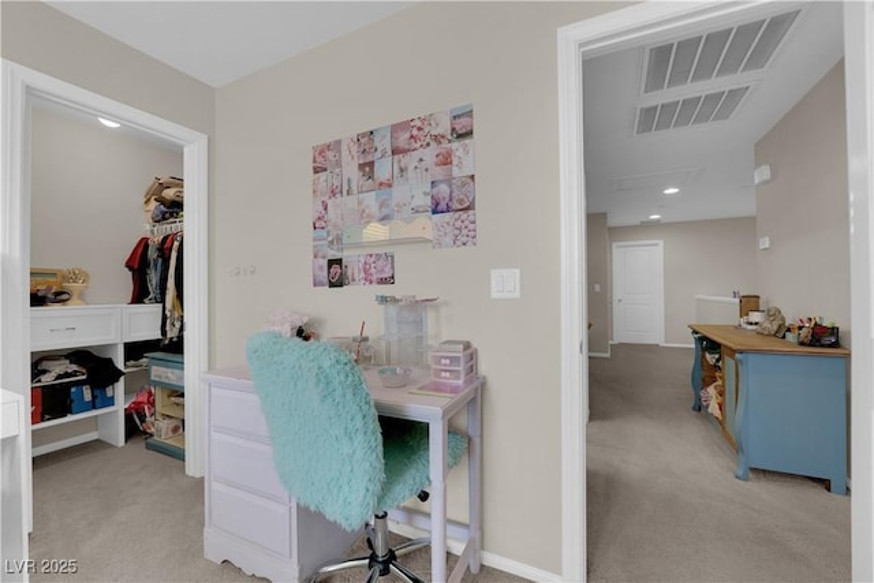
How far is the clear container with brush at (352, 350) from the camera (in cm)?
176.2
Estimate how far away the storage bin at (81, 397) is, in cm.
252.4
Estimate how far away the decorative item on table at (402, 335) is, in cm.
171.8
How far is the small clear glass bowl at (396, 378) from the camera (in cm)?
140.7
